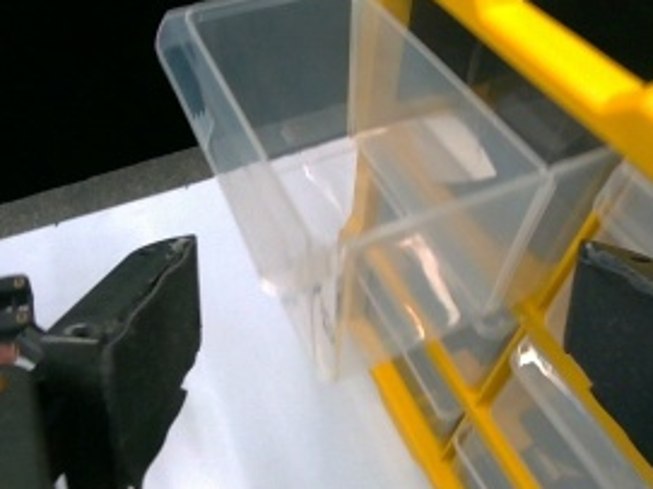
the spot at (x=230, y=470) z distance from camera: 36.9 centimeters
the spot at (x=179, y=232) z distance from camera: 49.4 centimeters
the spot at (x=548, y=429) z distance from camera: 22.9 centimeters
